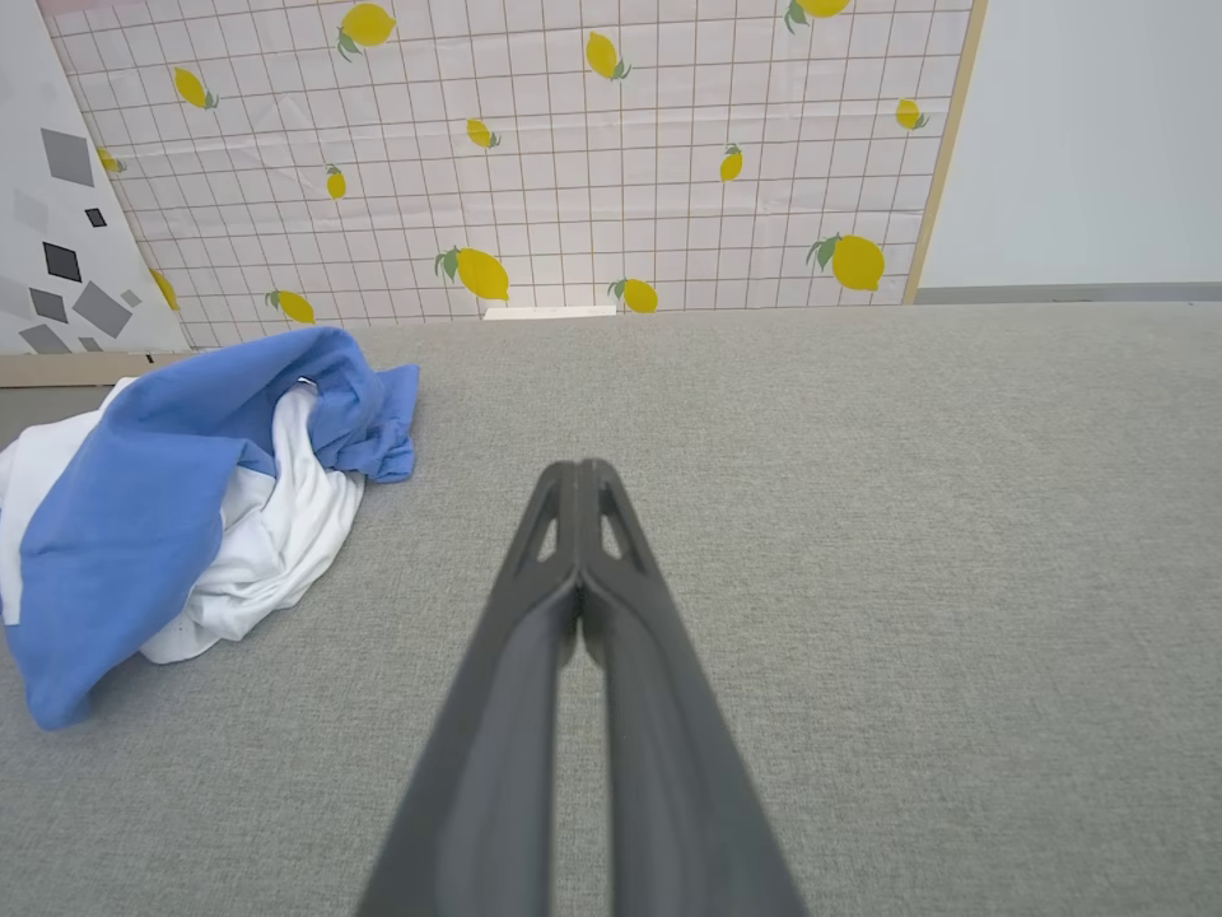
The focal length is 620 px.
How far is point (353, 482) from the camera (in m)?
0.33
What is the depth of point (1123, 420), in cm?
33.6
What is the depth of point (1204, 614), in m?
0.24
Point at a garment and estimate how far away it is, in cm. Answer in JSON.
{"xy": [117, 504], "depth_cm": 23.4}
